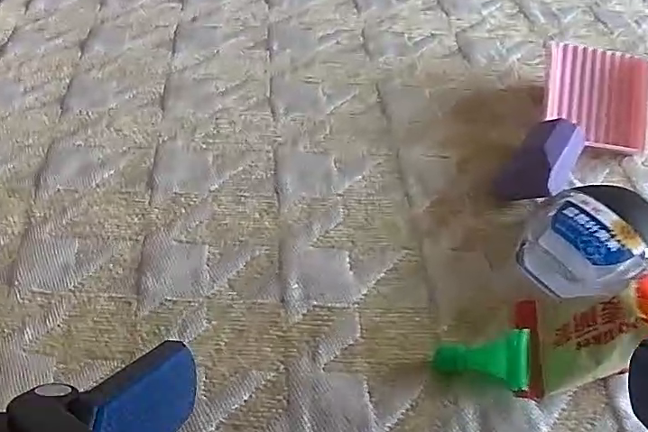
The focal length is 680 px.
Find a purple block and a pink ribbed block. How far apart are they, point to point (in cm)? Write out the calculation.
Purple block: pixel (543, 164), depth ≈ 22.2 cm
Pink ribbed block: pixel (598, 90), depth ≈ 25.3 cm
Difference across the image ≈ 4.1 cm
Depth difference = 25.3 - 22.2 = 3.1 cm
Straight-line distance = √(difference across the image² + depth difference²) = √(4.1² + 3.1²) = 5.1 cm
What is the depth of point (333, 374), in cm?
17.5
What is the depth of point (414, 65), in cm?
29.2
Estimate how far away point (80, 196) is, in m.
0.211
